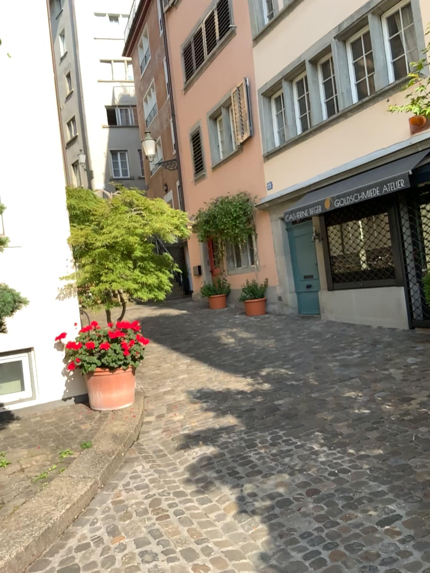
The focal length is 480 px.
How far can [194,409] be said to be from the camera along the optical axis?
4652mm

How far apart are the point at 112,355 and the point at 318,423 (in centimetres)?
204

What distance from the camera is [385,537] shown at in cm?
234

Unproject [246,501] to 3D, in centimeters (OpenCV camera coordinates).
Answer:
(18, 128, 284)

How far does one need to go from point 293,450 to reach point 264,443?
10.3 inches

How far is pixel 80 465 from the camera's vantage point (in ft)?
11.2

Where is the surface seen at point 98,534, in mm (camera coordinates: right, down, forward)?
(-640, 1366, 2625)

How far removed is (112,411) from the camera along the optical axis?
4781 mm

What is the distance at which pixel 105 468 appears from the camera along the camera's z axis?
3.44 metres

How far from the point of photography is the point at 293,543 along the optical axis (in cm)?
239

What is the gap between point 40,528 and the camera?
258cm

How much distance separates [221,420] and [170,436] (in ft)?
1.64

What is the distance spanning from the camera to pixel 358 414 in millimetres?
4031

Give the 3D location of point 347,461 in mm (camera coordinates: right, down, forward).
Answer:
(876, 1176, 3209)

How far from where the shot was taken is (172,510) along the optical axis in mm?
2816
